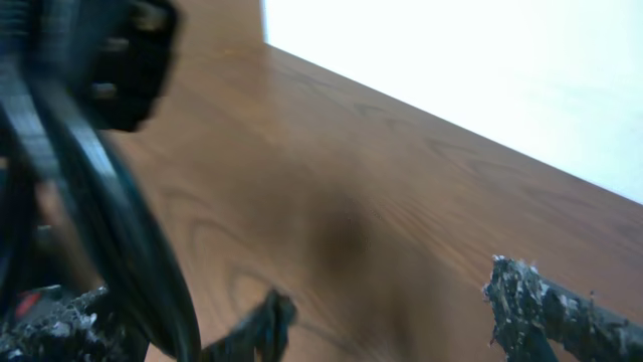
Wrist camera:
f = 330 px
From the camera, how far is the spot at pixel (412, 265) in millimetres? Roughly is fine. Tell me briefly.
About 446 millimeters from the camera.
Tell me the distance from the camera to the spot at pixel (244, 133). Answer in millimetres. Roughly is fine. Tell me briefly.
It's roughly 694 millimeters from the lens.
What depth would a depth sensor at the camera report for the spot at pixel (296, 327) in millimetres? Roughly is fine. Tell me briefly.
That's 382 millimeters.
